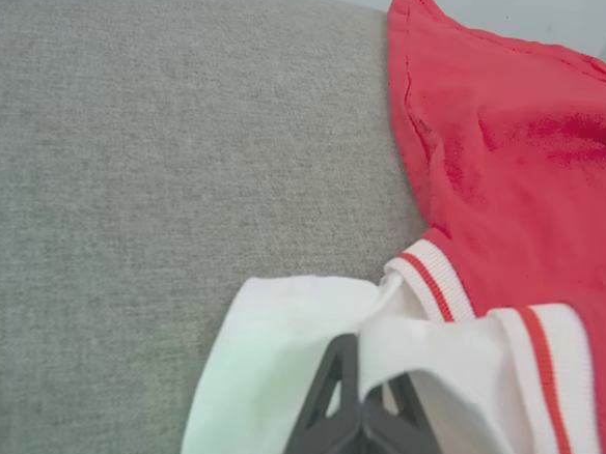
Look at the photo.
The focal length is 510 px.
Tell me the distance between the camera and point [387, 29]. Give it in millimetres. 279 millimetres
How much distance separates the camera from point [319, 98] in millimetres? 219 millimetres
Point [596, 257] — depth in millimetres? 175 millimetres
How far back from the lens is point [31, 300] in millimetres? 132 millimetres
From this vantage point, how far off is point [290, 168] in millimetres? 184 millimetres
